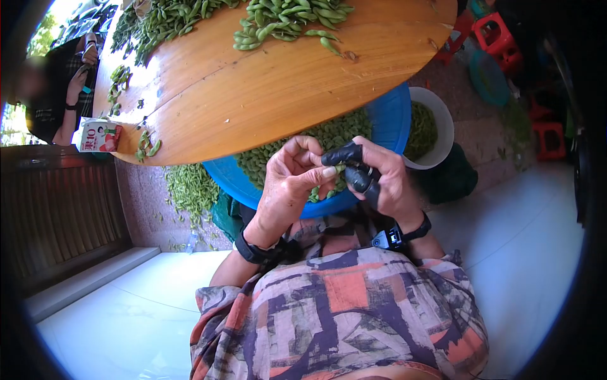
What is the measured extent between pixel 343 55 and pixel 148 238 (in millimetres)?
1687

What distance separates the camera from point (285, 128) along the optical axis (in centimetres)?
24.8

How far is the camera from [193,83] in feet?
0.836

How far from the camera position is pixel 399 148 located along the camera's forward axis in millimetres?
285

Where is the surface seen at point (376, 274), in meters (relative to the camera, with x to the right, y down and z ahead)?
(0.109, 0.125, 0.217)

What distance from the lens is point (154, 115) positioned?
272mm

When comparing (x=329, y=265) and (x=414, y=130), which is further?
(x=414, y=130)

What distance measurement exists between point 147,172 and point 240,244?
4.398 feet

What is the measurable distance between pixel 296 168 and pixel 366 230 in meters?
0.173

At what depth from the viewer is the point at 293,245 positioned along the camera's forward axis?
0.306 meters

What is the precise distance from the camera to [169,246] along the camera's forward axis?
45.88 inches

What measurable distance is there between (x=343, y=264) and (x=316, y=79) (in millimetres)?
254

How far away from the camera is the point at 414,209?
0.222 metres

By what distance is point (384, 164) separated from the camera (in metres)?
0.208

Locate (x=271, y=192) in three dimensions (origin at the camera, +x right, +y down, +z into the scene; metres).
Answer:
(-0.026, 0.016, 0.238)

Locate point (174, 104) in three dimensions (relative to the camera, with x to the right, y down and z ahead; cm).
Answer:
(-19.8, -12.6, 26.3)

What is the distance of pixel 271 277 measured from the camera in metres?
0.252

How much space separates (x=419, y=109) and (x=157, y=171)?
5.212ft

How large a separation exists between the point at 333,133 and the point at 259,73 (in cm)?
20.0
